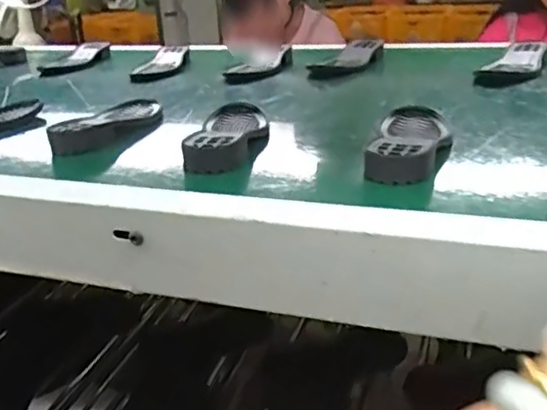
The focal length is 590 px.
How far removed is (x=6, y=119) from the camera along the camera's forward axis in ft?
2.52

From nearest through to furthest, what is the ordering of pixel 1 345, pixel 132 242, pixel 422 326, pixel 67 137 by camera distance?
1. pixel 422 326
2. pixel 132 242
3. pixel 67 137
4. pixel 1 345

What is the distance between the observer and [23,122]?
0.79m

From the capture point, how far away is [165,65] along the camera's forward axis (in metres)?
1.07

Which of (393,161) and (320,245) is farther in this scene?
(393,161)

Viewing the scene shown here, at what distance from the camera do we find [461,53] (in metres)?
0.96

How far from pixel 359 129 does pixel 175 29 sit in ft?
5.60

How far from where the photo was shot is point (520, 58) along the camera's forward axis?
908mm

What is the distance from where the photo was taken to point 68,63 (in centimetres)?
115.1

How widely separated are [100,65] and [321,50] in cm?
42.8

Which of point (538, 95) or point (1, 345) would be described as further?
point (1, 345)

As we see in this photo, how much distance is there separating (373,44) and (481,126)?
432 mm

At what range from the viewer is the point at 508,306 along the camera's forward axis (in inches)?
16.02

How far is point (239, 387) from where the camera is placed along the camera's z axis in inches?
35.83

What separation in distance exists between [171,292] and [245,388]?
47.3 cm

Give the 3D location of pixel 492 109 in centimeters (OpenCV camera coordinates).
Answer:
(25.6, -11.2, 70.7)

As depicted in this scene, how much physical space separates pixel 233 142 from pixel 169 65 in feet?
1.80

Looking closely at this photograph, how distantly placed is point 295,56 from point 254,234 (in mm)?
671

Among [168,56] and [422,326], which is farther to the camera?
[168,56]

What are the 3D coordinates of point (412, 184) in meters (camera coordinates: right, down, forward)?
(0.119, -0.018, 0.516)

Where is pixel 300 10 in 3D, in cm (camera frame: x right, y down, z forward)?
(7.7, -56.3, 172.4)

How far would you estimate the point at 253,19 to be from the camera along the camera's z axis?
170.1 centimetres

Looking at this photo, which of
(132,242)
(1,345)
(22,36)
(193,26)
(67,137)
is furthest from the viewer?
(193,26)
